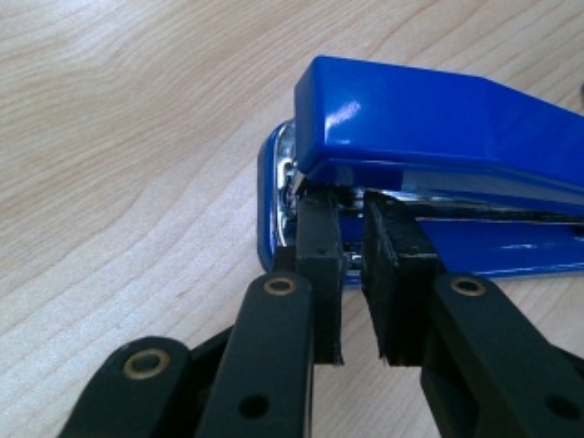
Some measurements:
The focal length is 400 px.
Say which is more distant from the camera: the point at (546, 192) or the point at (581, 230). The point at (581, 230)
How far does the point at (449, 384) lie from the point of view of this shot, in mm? 68 mm
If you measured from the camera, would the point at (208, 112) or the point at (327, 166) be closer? The point at (327, 166)
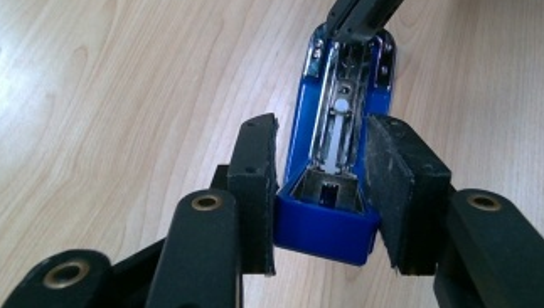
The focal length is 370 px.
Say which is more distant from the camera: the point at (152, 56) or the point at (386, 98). The point at (152, 56)
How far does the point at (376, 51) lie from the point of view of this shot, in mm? 224 mm
